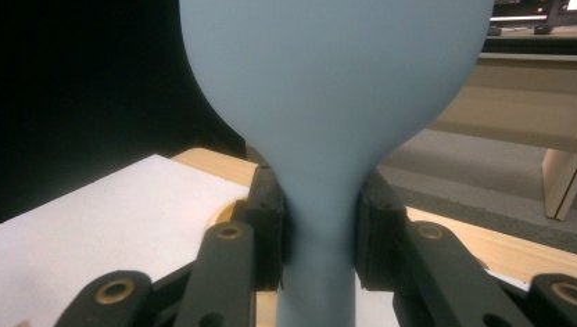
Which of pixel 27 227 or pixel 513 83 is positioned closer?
pixel 27 227

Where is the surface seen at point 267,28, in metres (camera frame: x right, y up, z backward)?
(-0.004, 0.027, -0.061)

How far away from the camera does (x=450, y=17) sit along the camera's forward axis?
0.198 feet

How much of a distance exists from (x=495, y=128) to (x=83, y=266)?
63.72 inches

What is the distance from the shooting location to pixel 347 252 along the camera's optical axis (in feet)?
0.280

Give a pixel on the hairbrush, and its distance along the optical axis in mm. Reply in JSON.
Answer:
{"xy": [326, 94], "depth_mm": 66}

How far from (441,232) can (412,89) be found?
0.113ft

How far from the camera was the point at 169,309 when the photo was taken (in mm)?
63

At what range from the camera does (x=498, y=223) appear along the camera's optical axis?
142.0 centimetres

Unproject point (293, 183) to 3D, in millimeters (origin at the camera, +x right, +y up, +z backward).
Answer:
(1, -5, -82)

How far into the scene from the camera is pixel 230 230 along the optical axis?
0.238ft

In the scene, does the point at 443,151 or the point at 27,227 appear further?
the point at 443,151

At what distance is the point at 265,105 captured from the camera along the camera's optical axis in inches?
2.74

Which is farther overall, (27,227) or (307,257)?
(27,227)

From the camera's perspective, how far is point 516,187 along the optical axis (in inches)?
65.23

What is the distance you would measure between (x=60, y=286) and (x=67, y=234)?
9.7cm

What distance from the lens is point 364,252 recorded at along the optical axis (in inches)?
3.13
